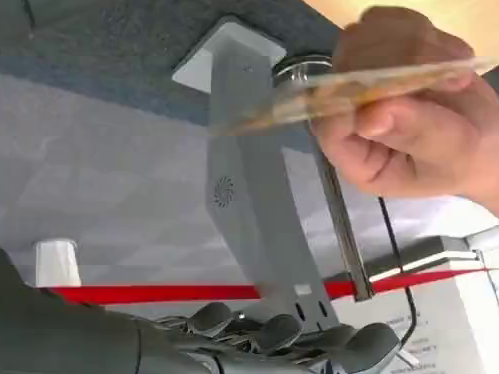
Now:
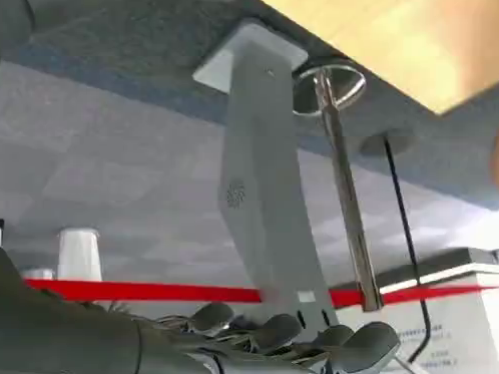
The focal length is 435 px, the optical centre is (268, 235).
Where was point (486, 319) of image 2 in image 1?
[462, 303]
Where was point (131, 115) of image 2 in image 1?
[109, 120]
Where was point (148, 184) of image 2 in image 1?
[127, 190]
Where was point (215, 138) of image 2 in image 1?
[197, 140]
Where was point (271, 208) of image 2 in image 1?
[261, 204]
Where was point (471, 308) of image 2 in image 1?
[448, 293]
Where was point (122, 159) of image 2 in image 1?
[100, 165]
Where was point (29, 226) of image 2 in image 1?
[4, 238]
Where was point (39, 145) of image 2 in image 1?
[14, 155]
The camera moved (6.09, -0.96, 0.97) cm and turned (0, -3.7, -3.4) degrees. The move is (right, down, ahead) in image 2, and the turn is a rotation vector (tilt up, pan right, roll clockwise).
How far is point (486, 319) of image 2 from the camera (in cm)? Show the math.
In image 1: (462, 303)
Lens distortion: small
With the camera's turn undone = (462, 303) rotated by (0, 3.7, 3.4) degrees = (492, 318)
Shift in x = 492 - 486 = 6 px, too small to triangulate
Depth by eye: about 472.5 cm
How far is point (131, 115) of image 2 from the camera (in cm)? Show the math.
In image 1: (109, 120)
Lens distortion: small
With the camera's turn undone = (109, 120) rotated by (0, 3.7, 3.4) degrees = (147, 114)
Shift in x = 147 - 131 = 16 px
Pixels from centre = 147 - 268 = -121 px
Depth = (focal length * move right - pixels from centre * move ahead) / shift = (435 * 6.09 - (-121) * 0.97) / 16 = (2649.15 - (-117.37)) / 16 = 2766.52 / 16 = 172.9 cm
